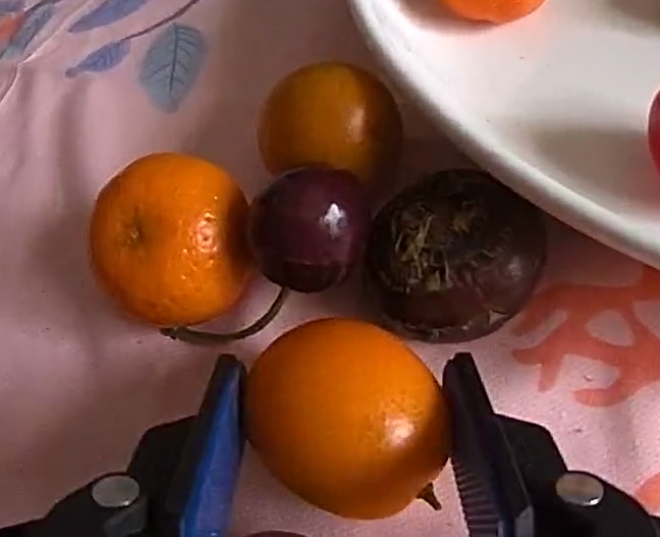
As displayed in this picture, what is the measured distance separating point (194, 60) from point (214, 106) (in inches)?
1.05

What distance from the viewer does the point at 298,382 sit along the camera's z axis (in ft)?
0.352

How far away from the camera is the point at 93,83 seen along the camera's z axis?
8.30 inches

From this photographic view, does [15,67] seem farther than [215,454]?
Yes

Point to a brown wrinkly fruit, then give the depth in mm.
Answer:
(456, 255), 126 mm

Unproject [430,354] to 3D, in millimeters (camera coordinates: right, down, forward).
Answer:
(22, 19, 139)

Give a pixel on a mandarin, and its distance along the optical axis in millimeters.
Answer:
(171, 237), 131 millimeters

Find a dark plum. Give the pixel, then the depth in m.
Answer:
(311, 229), 0.126 m

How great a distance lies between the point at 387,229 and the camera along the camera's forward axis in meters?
0.136

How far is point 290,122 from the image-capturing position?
145mm

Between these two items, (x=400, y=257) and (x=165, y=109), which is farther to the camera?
(x=165, y=109)

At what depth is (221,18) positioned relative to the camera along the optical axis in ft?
0.705

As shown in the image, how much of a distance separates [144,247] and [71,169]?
7.9 cm

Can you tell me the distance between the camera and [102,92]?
207 mm

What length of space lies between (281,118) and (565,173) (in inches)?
2.77

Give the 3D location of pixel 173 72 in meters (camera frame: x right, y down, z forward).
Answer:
(-0.055, -0.067, 0.205)

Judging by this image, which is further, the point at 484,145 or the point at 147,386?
the point at 147,386

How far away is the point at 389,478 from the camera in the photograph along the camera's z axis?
104 millimetres

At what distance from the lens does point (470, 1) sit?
0.540ft

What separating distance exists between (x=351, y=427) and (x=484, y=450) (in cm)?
2.3
